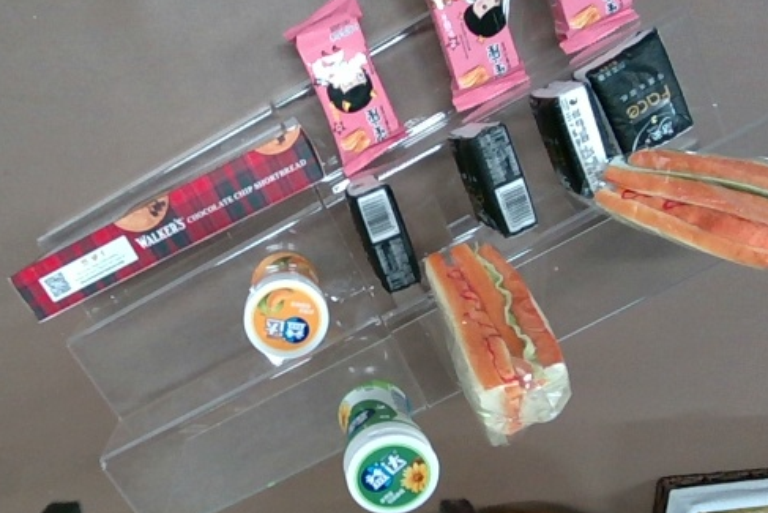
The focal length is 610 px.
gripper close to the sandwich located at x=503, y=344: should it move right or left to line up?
Right.
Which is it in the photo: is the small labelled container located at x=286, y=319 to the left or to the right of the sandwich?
Left.
